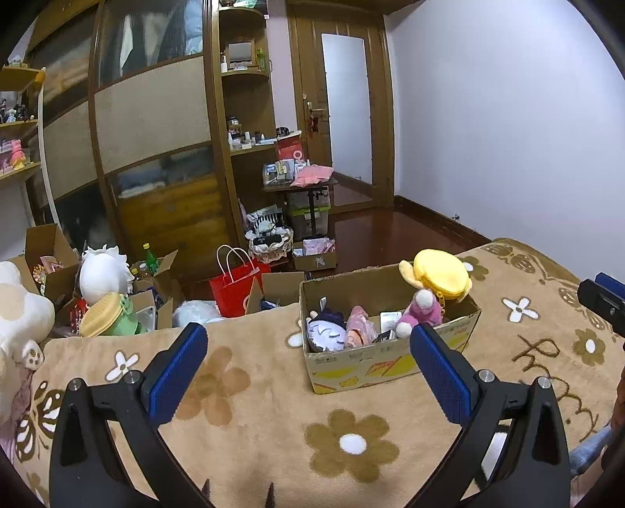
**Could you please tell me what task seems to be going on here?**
Sorting or packing plush toys

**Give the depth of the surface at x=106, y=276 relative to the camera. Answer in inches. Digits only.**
24.3

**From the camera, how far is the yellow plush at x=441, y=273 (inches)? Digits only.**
10.7

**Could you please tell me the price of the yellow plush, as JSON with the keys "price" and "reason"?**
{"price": null, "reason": "The price can't be told from the photo."}

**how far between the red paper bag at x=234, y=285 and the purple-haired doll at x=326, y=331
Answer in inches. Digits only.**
24.1

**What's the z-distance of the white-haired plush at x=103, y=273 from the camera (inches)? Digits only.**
24.0

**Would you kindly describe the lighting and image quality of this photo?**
The scene is evenly and fairly brightly lit, with objects mostly clear despite some wide-angle distortion and softness.

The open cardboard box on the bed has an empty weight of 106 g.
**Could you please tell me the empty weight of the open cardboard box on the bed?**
The open cardboard box on the bed has an empty weight of 106 g.

